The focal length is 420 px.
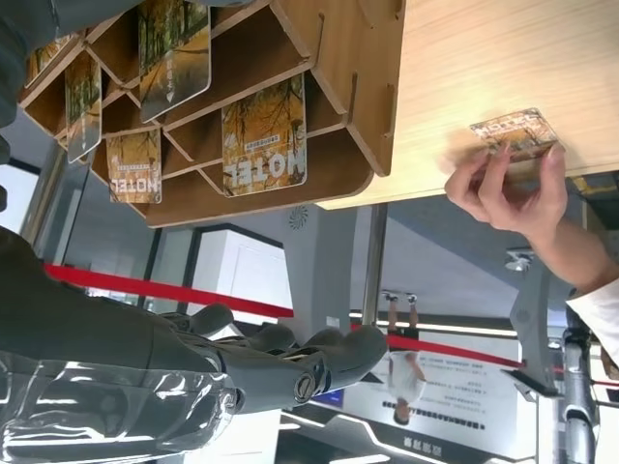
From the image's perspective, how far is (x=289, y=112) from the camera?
16.8 cm

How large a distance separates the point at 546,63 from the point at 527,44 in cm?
2.4

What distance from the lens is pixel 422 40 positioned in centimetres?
27.2

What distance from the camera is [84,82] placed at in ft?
0.66

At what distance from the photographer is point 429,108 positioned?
0.34m

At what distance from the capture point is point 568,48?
0.875 ft

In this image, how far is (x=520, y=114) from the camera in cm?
33.9

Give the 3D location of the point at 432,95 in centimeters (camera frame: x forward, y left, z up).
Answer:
(32.6, -9.4, 10.5)

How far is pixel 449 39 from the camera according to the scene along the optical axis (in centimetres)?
26.9

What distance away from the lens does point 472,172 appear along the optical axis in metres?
0.39

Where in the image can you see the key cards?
(263,135)

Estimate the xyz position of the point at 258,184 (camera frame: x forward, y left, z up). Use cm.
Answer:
(17.9, 2.2, 2.1)

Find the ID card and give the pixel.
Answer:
[516, 137]
